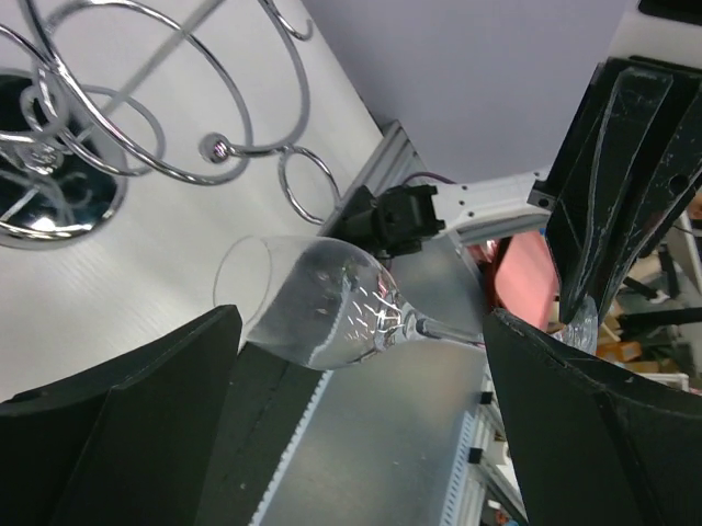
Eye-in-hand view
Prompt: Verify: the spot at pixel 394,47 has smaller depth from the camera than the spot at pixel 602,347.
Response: Yes.

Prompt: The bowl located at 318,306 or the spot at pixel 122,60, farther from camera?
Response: The spot at pixel 122,60.

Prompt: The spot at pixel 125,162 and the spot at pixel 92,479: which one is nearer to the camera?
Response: The spot at pixel 92,479.

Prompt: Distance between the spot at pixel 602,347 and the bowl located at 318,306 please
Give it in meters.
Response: 3.542 metres.

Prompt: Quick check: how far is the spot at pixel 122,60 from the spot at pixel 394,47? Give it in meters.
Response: 0.463 metres.

